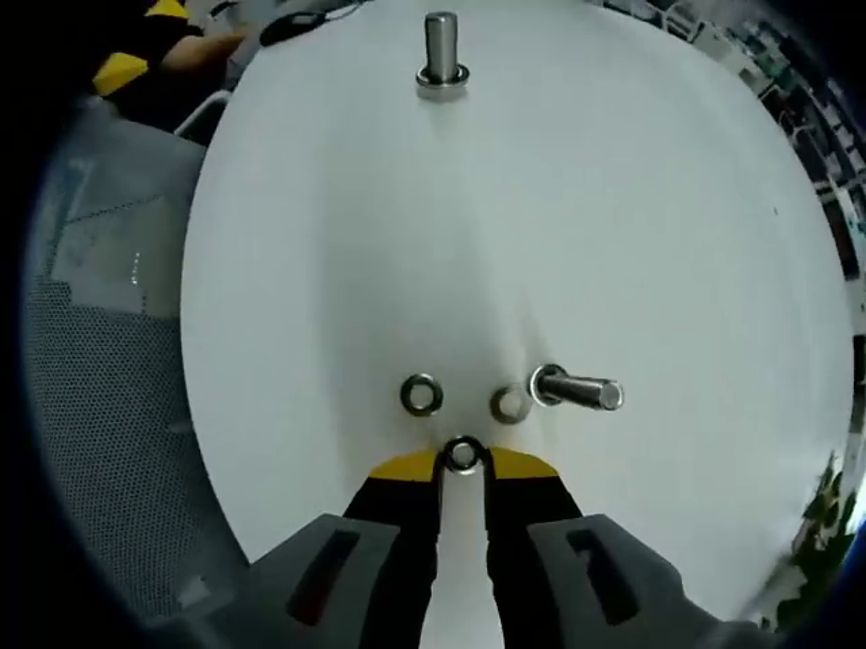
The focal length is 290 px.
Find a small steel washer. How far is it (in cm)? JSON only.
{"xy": [420, 379], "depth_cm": 12.4}
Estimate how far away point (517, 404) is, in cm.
12.2
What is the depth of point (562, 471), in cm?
11.7
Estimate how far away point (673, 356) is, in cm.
12.5
